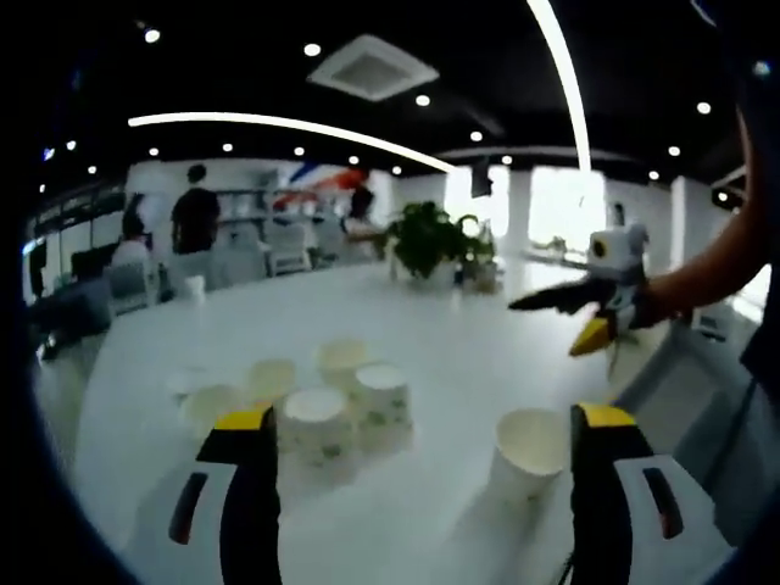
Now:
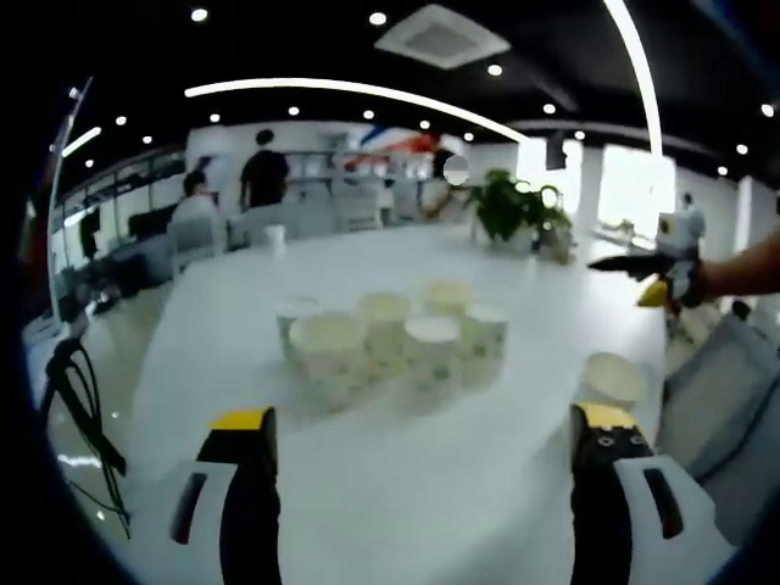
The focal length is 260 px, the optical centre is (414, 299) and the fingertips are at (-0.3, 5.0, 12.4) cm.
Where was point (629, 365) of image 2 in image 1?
[554, 418]
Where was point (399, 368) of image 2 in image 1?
[291, 444]
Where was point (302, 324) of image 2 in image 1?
[191, 402]
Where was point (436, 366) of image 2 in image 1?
[324, 444]
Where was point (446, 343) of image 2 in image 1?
[329, 420]
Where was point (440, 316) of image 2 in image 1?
[326, 387]
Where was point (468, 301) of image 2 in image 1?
[362, 364]
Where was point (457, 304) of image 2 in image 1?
[351, 368]
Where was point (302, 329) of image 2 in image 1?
[191, 408]
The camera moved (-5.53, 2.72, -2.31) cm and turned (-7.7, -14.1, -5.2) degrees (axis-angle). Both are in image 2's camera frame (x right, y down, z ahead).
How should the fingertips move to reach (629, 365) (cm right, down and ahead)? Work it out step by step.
In image 1: (554, 418)
Lens distortion: too large to triangulate
Depth ≈ 17.3 cm
Right of the camera ≈ 19.9 cm
Down from the camera ≈ 6.1 cm
From the fingertips = (right, down, depth) − fingertips = (19.9, 6.1, 17.3) − (-0.3, 5.0, 12.4) = (20.2, 1.1, 4.9) cm
Between the fingers? no
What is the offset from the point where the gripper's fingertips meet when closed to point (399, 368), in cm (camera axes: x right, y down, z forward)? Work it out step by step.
In image 1: (291, 444)
Lens distortion: too large to triangulate
Depth ≈ 28.7 cm
Right of the camera ≈ -1.7 cm
Down from the camera ≈ 7.9 cm
From the fingertips = (right, down, depth) − fingertips = (-1.7, 7.9, 28.7) − (-0.3, 5.0, 12.4) = (-1.4, 2.9, 16.3) cm
Between the fingers? no
